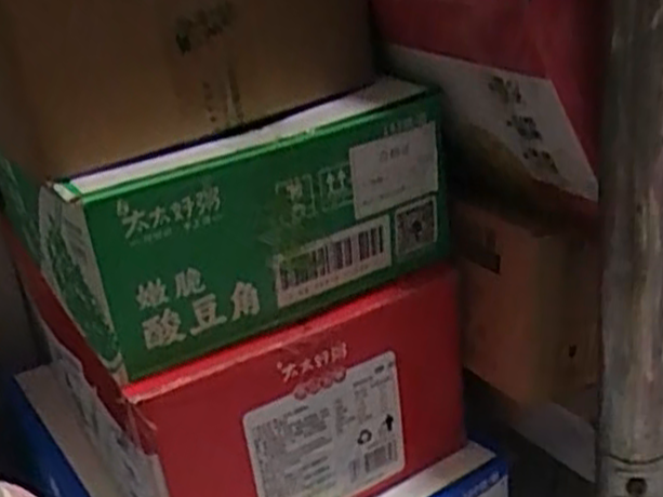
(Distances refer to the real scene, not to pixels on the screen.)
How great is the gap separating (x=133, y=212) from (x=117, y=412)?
0.142m

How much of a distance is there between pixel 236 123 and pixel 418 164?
122 millimetres

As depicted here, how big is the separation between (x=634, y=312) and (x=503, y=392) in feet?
0.405

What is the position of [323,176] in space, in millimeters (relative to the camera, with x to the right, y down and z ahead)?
(-5, -44, 533)

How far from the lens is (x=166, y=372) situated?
20.78 inches

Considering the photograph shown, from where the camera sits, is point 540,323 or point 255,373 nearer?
point 255,373

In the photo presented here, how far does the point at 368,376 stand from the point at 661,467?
8.01 inches

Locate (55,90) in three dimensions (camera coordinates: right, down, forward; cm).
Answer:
(-15.3, -8.8, 48.5)

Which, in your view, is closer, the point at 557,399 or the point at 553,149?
the point at 553,149

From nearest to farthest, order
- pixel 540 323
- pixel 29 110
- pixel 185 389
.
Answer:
pixel 29 110 → pixel 185 389 → pixel 540 323

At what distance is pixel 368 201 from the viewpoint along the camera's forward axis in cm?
56.2

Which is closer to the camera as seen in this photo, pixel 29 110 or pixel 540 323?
pixel 29 110

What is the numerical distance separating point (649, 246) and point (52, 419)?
20.44 inches

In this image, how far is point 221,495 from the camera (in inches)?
22.99

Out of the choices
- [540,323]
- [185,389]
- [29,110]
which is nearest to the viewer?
[29,110]

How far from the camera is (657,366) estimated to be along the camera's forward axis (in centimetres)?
56.7

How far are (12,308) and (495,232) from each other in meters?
0.477

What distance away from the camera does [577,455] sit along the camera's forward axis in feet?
2.087

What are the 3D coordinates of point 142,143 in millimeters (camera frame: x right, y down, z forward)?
(-111, -62, 512)

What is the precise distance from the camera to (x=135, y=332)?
0.517 meters

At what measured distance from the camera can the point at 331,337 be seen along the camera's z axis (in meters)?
0.567

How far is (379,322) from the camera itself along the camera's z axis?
586 millimetres

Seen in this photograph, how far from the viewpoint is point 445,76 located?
553 mm
